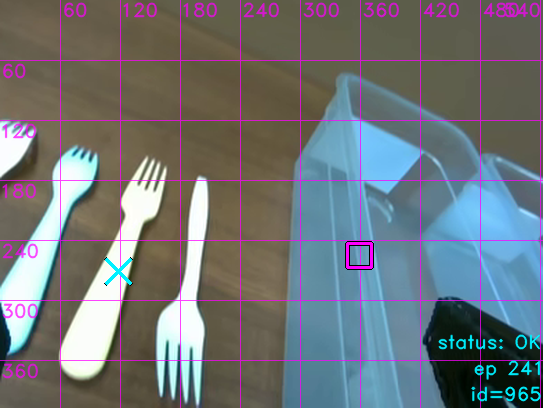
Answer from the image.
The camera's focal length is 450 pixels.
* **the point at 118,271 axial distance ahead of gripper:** 13 cm
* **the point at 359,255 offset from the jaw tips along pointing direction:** 10 cm
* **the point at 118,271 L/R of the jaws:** Left
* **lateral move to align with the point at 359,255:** 7 cm right
